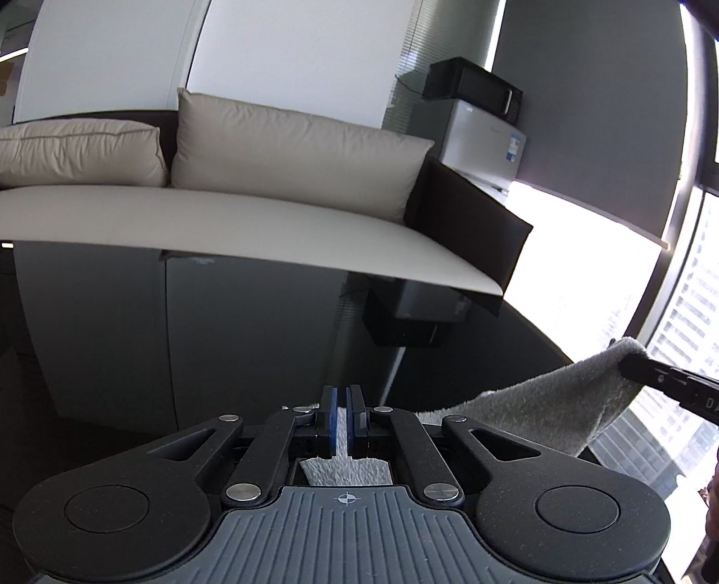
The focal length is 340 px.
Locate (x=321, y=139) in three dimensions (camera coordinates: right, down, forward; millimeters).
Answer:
(-83, -614, 1068)

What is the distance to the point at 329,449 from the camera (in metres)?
0.097

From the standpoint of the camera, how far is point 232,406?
0.244 meters

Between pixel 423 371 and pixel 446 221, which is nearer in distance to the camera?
pixel 423 371

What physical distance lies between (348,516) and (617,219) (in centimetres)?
141.1

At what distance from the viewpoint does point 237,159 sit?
1033 millimetres

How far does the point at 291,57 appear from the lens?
3.690ft

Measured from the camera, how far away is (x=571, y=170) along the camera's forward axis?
113.5 centimetres

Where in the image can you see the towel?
(539, 409)

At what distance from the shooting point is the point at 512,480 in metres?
0.062

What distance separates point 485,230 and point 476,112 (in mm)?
740

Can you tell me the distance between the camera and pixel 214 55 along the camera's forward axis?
104.6cm

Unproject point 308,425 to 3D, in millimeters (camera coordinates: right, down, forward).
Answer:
(-12, 35, 104)

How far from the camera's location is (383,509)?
0.057m

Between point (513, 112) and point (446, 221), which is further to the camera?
point (513, 112)

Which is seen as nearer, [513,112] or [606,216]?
[606,216]

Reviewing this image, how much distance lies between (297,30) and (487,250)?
121.8 centimetres

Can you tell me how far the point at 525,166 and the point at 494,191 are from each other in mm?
222
